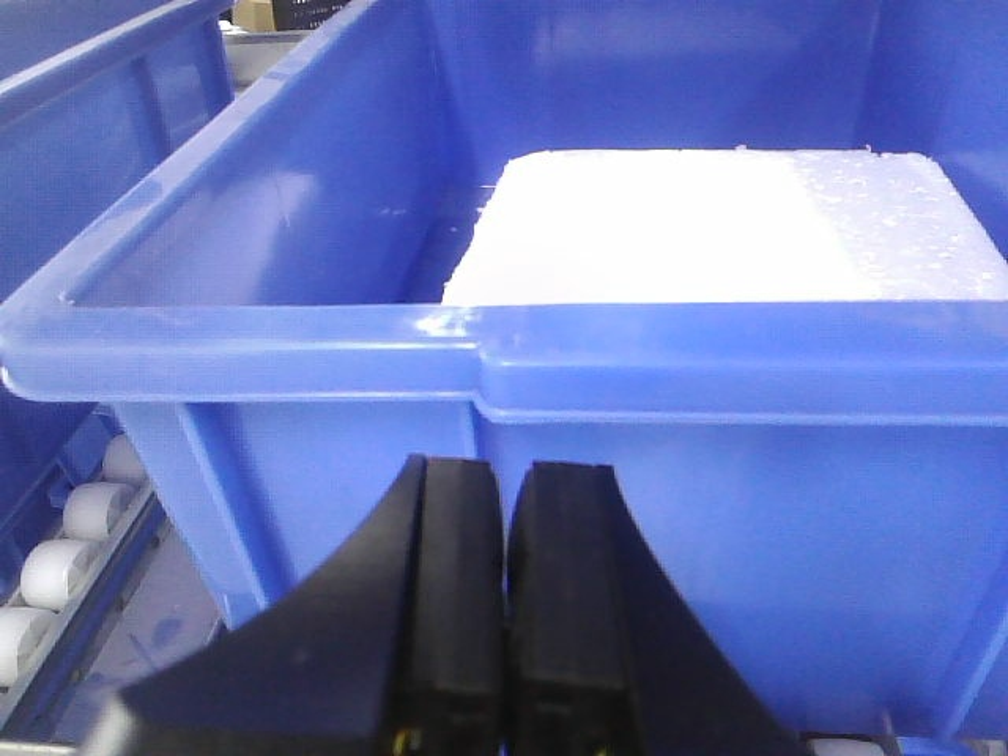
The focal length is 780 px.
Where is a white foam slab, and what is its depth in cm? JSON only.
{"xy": [725, 229], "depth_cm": 38.4}
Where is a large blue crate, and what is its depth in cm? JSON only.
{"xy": [473, 363], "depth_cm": 15.6}
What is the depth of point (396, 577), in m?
0.084
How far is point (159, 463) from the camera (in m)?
0.201
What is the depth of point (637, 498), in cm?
19.3
